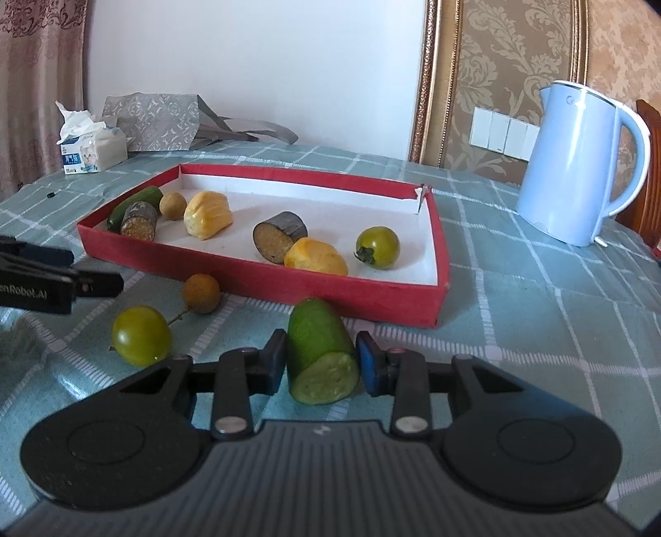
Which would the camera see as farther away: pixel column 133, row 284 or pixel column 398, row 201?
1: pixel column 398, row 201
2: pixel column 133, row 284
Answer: 1: pixel column 398, row 201
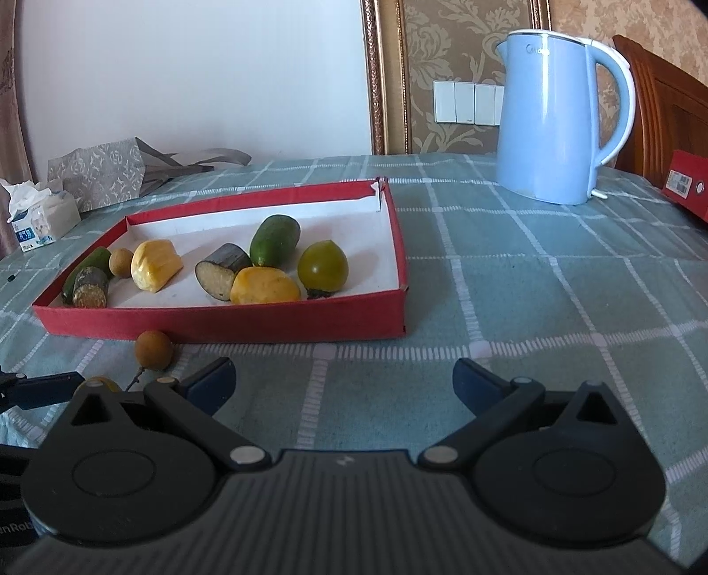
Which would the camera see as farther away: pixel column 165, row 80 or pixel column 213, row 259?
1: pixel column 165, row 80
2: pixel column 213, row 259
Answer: 1: pixel column 165, row 80
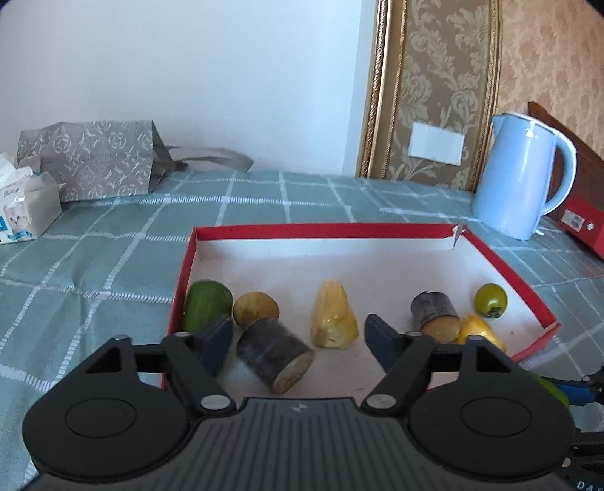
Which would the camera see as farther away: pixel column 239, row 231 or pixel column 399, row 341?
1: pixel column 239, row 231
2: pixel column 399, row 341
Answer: 1: pixel column 239, row 231
